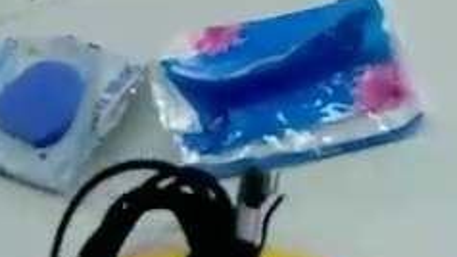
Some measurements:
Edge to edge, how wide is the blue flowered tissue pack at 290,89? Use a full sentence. For the blue flowered tissue pack at 290,89, the width is 5.4 in.
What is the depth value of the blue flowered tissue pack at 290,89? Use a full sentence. The distance from the camera to the blue flowered tissue pack at 290,89 is 8.5 in.
